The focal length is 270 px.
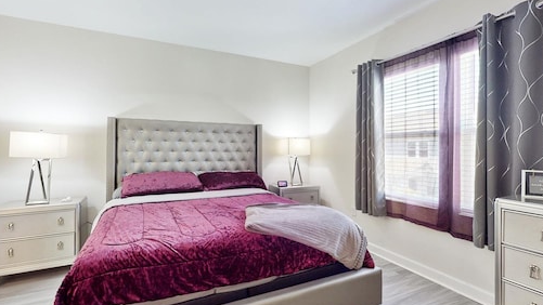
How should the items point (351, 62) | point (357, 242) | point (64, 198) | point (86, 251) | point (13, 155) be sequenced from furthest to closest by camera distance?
point (351, 62) → point (64, 198) → point (13, 155) → point (357, 242) → point (86, 251)

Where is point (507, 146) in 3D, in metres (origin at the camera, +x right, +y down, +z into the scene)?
(1.68, -0.04, 1.98)

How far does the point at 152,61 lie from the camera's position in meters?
3.27

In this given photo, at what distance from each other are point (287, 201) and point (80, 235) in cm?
223

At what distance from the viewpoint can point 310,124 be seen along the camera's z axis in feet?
14.0

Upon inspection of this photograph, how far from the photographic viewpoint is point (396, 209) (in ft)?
9.45

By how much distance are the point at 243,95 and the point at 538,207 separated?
3.16m

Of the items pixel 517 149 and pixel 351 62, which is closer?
pixel 517 149

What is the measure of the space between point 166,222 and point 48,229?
1.46 metres

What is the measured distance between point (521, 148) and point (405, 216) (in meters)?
1.17

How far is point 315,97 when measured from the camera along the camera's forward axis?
13.7 ft

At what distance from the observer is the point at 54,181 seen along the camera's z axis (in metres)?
2.82

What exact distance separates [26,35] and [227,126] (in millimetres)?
2290

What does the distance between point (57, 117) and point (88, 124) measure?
283mm

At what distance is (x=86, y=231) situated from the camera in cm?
298

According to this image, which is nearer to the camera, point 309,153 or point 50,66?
point 50,66

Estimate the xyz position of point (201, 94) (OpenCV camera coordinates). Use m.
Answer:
(-0.94, -0.77, 3.55)

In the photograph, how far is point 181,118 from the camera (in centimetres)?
345

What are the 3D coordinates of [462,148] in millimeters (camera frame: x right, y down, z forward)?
(1601, -32, 2328)

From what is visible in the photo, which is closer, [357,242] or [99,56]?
[357,242]

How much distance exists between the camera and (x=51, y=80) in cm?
281

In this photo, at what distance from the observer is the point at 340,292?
1.76m

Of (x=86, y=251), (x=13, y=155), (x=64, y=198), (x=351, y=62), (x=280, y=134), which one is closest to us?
(x=86, y=251)
